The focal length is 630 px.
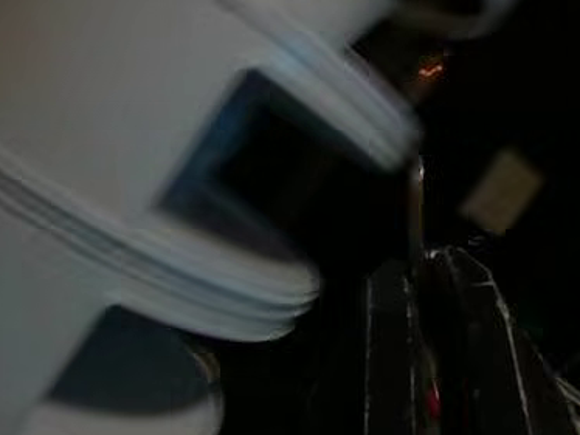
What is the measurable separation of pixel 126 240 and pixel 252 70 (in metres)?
0.078

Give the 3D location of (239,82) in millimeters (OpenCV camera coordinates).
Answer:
(-18, -51, 241)

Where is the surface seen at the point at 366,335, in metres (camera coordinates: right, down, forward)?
(0.010, 0.015, 0.081)

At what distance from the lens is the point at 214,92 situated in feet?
0.761

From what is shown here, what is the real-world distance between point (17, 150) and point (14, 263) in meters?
0.040

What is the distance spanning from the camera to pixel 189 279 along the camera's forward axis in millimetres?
260

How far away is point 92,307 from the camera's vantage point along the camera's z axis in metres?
0.245

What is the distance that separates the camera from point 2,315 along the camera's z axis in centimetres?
24.1

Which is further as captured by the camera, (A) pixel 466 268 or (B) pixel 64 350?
(B) pixel 64 350

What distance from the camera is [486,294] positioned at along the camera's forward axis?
0.276ft

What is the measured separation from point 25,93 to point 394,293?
0.610 feet

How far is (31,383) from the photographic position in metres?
0.249

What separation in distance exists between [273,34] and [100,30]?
0.060m

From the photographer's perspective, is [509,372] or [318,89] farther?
[318,89]

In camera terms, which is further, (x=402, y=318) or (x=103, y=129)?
(x=103, y=129)

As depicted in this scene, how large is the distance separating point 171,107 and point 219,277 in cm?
7.5

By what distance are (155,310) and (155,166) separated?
5.9 centimetres

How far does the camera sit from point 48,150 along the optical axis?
232 mm

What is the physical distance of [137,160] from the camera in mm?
234

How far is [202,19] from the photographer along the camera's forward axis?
0.750 feet

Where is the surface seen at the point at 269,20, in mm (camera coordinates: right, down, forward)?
(-7, -72, 230)
